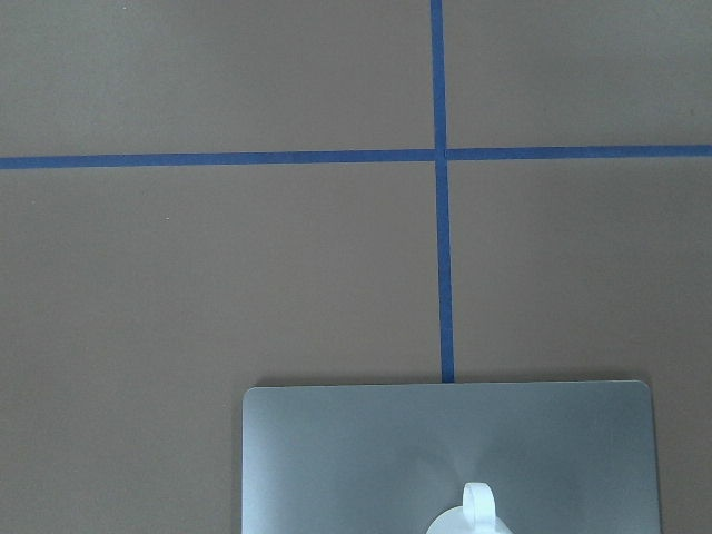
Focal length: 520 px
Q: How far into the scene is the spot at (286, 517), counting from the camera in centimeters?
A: It's about 38.1 cm away.
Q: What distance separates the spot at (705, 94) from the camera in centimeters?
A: About 42.0 cm from the camera.
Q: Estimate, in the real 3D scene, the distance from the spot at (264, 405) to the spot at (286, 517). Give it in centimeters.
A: approx 8.3 cm
